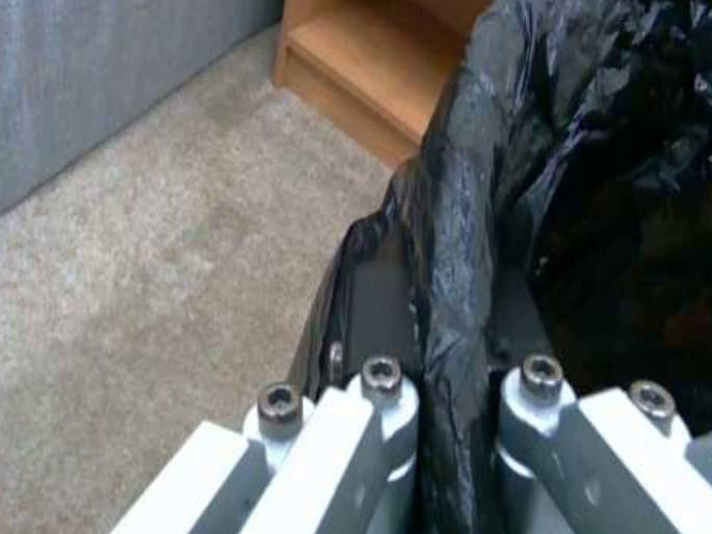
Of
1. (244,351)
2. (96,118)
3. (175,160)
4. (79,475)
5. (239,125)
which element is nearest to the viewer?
(79,475)

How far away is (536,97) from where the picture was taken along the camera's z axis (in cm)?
14.0

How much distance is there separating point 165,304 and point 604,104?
1.445 ft

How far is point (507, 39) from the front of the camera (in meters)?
0.136

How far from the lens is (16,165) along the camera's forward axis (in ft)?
1.577

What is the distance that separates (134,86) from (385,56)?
348 mm

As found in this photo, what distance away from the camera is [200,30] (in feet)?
2.125

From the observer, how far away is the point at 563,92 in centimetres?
14.1

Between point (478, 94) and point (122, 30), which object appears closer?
point (478, 94)

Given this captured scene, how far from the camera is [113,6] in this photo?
502mm

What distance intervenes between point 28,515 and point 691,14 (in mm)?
449

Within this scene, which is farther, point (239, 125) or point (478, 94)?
point (239, 125)

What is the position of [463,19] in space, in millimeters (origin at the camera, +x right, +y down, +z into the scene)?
(188, -325, 873)

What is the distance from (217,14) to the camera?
0.667 m

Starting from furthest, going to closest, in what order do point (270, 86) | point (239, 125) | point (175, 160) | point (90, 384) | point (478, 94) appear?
point (270, 86), point (239, 125), point (175, 160), point (90, 384), point (478, 94)

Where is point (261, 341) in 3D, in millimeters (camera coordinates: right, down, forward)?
(-93, 55, 510)

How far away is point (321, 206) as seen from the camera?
2.096 ft

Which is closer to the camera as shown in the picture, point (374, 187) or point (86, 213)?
point (86, 213)

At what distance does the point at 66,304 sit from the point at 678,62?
486mm

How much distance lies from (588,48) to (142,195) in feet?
1.686

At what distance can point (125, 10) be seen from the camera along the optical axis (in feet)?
1.702

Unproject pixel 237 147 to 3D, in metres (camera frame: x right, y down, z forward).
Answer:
(-0.150, -0.115, 0.651)

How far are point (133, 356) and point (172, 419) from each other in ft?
0.194
